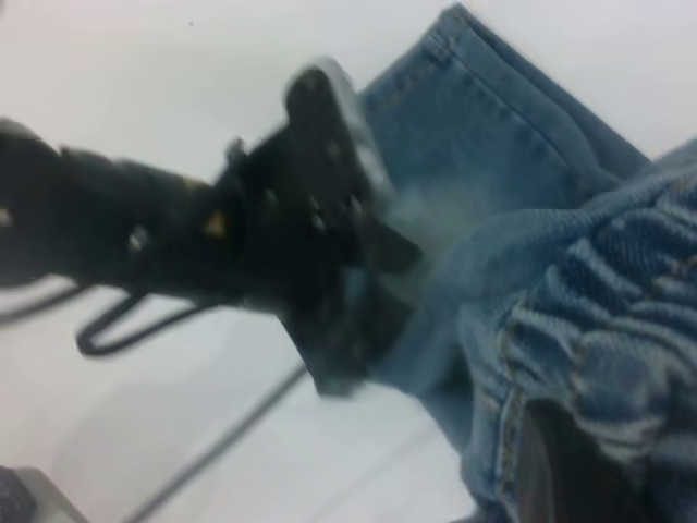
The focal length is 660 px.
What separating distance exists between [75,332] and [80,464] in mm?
113

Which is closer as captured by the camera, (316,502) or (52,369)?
(316,502)

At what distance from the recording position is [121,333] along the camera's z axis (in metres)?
0.546

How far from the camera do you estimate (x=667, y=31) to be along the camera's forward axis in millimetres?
360

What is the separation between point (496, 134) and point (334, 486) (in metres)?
0.230

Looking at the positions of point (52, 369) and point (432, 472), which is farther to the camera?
point (52, 369)

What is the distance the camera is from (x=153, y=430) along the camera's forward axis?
1.641 ft

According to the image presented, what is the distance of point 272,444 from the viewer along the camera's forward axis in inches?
17.20

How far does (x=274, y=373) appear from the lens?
0.450 m

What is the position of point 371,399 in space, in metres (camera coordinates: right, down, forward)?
(0.018, 0.080, 0.403)

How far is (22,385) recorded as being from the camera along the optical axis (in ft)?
1.980

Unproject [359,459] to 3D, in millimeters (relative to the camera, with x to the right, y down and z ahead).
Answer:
(11, 115, 400)

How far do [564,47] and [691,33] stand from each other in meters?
0.065

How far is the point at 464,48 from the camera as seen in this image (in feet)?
1.345

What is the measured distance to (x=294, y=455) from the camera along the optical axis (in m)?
0.425

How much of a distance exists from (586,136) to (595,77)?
0.037m

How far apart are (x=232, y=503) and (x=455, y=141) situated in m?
0.277

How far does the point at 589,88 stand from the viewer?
371mm

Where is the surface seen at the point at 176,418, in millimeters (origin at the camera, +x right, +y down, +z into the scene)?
(-121, 111, 489)

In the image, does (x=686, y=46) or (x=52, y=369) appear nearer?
(x=686, y=46)

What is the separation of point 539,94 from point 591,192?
0.069 metres
